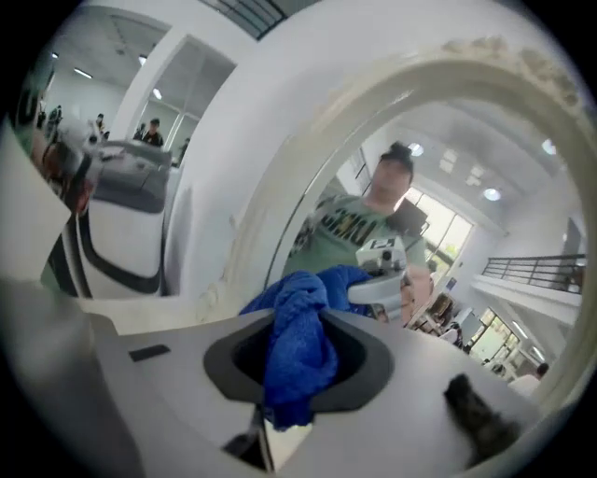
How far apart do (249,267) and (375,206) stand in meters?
0.62

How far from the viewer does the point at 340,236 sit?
0.59m

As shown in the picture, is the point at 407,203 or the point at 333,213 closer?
the point at 407,203

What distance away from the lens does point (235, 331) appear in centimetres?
6.2

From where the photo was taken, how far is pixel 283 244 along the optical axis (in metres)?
0.19

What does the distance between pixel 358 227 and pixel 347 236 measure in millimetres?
66

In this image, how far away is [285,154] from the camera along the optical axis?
15.3 centimetres

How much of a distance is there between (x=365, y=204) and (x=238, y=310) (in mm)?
648

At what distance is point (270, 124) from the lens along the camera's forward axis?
25.1 cm

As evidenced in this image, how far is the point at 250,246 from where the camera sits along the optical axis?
166 millimetres

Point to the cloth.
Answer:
[298,351]

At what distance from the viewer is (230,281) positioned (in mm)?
174

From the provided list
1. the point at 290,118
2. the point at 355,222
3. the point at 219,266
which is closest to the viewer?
the point at 290,118

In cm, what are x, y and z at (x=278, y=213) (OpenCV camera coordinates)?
(-2.7, -2.9, 16.5)

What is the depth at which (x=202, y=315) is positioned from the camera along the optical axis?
0.25 m

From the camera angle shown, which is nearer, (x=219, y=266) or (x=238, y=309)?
(x=238, y=309)

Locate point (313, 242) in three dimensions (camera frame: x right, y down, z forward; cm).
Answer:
(5.7, 2.0, 62.4)
